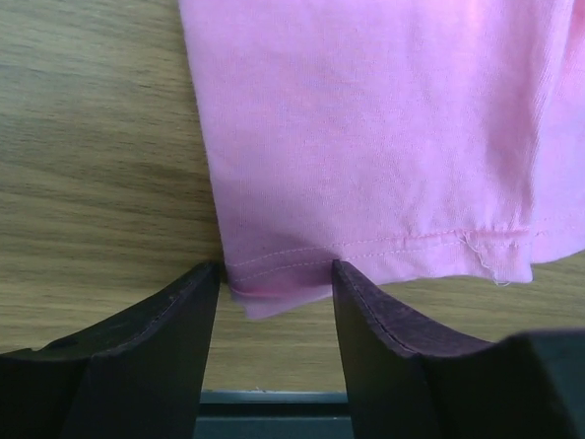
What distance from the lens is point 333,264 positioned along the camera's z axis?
0.14 m

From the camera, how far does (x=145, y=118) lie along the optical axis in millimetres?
119

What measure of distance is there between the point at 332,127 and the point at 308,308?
0.08m

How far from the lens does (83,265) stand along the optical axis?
139 millimetres

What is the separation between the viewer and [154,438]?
78mm

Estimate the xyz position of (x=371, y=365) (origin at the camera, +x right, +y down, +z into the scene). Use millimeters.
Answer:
(16, 29, 77)

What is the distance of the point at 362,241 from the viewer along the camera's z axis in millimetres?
153

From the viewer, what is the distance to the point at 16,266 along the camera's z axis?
0.13 metres

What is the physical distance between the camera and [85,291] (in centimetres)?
14.4

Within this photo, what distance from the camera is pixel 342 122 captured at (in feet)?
0.43

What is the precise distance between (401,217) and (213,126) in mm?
79

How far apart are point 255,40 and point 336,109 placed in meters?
0.03

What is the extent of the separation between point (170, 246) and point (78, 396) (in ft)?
0.31

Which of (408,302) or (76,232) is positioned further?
(408,302)

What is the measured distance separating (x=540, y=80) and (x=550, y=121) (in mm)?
18

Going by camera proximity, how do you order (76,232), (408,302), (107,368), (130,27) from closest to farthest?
(107,368), (130,27), (76,232), (408,302)

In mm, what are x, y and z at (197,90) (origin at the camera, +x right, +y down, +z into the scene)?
(-29, -40, 118)

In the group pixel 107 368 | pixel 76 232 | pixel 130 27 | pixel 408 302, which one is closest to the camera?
pixel 107 368

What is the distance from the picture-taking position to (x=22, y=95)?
0.358ft

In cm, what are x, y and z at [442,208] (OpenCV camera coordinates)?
(5.9, -0.4, 15.3)

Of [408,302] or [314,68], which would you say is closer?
[314,68]
